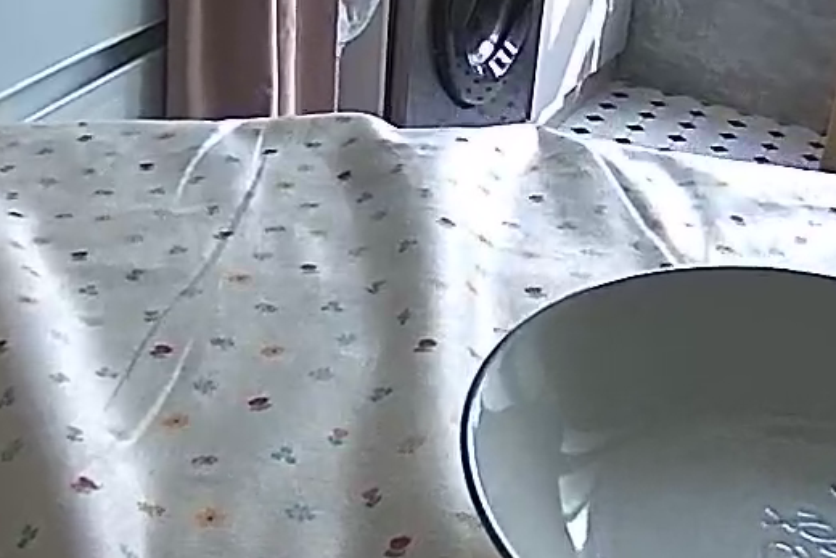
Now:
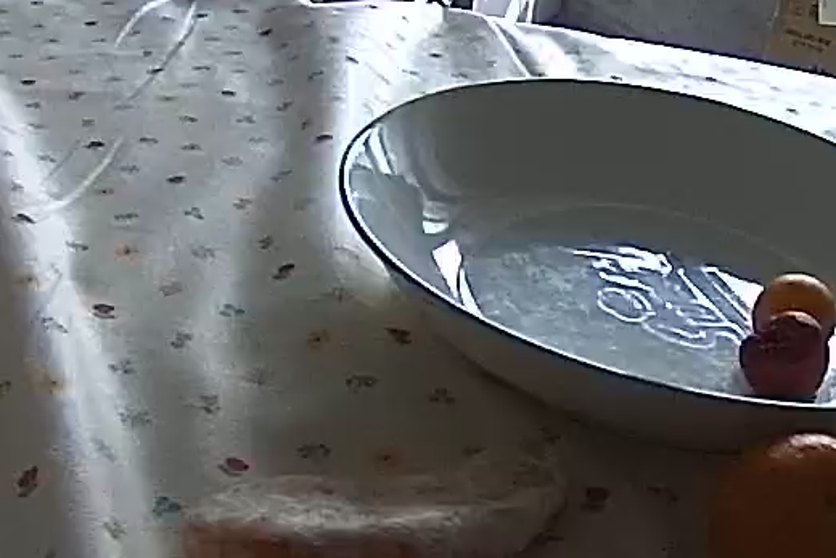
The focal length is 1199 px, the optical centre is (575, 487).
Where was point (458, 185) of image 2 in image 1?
[597, 425]
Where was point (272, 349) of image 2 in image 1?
out of view
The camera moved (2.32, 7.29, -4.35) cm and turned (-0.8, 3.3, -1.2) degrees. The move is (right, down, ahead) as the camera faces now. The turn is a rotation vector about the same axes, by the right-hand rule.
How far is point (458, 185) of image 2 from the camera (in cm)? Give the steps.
In image 1: (597, 425)
Lens distortion: small
With the camera's turn undone = (597, 425) rotated by (0.8, -3.3, 1.2) degrees = (529, 408)
Shift in y = 408 - 185 = 223 px
Pixels from centre = 408 - 487 = -79 px
Depth = (focal length * move down - pixels from centre * move ahead) / shift = (1199 * 7.29 - (-79) * (-4.35)) / 223 = (8740.71 - 343.65) / 223 = 8397.06 / 223 = 37.7 cm
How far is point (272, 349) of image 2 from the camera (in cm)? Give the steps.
In image 1: out of view, so can't triangulate
Depth ≈ 31.5 cm
